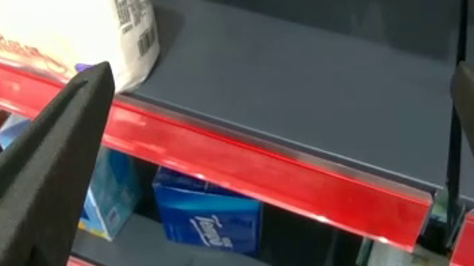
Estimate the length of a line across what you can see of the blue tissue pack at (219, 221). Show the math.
Real span ≈ 14.0 cm
Edges: (157, 199), (258, 236)
Apparent span = √((258 - 157)² + (236 - 199)²) = 108 px
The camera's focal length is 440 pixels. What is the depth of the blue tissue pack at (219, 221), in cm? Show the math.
Distance = focal length × real span / apparent span = 440 × 14.0 / 108 = 57.0 cm
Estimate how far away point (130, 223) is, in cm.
67.2
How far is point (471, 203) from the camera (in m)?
0.270
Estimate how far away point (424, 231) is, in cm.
28.8
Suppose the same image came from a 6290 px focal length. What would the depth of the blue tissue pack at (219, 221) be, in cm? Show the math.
Distance = focal length × real span / apparent span = 6290 × 14.0 / 108 = 815.4 cm
